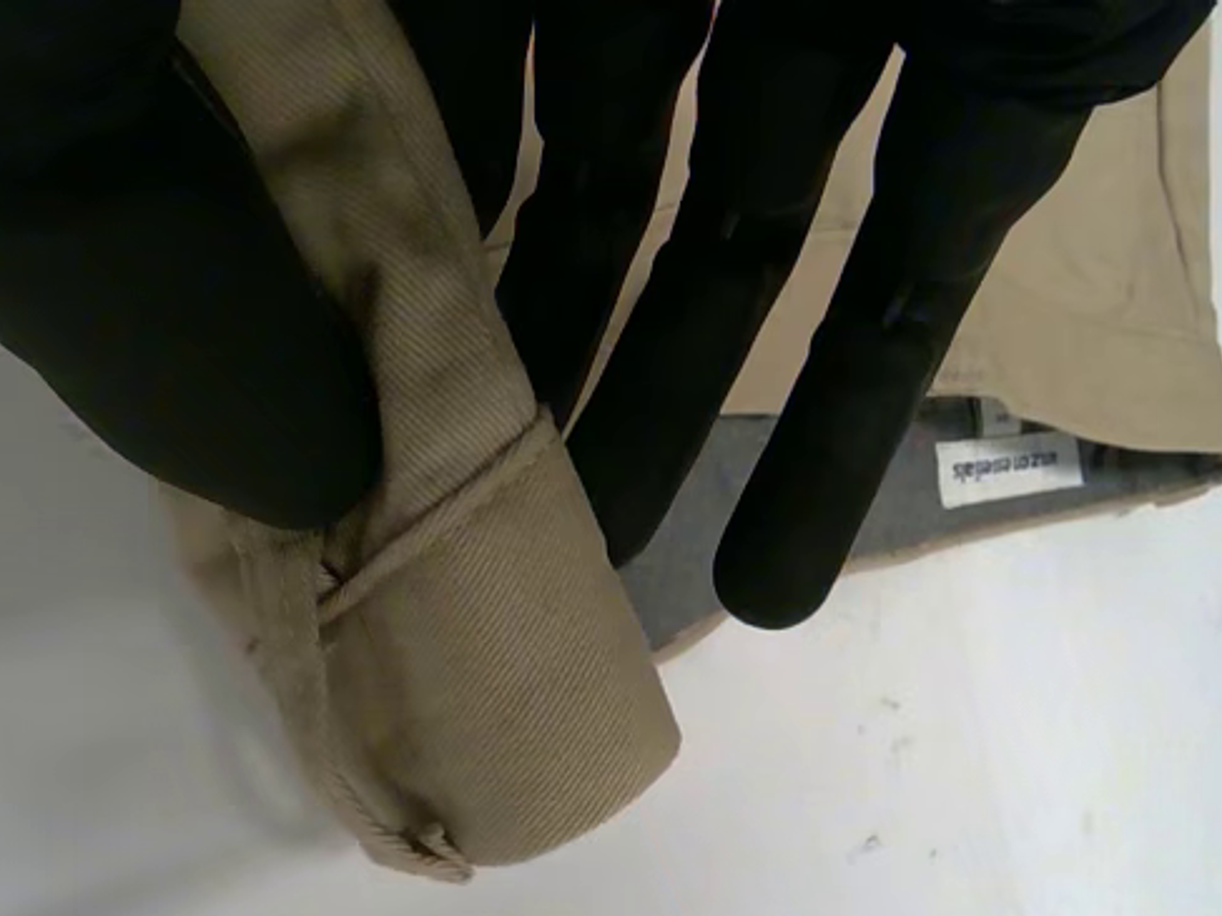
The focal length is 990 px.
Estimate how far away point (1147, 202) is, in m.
0.321
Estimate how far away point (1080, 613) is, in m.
0.290
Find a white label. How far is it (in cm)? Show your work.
Pixel: (1002, 468)
Edges: (1006, 437), (1014, 499)
Size in the image = √((1014 − 1006)² + (499 − 437)²) = 63 px
True size ≈ 1.8 cm
Distance = focal length × true size / size in the image = 990 × 1.8 / 63 = 28.3 cm
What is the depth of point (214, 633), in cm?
16.1
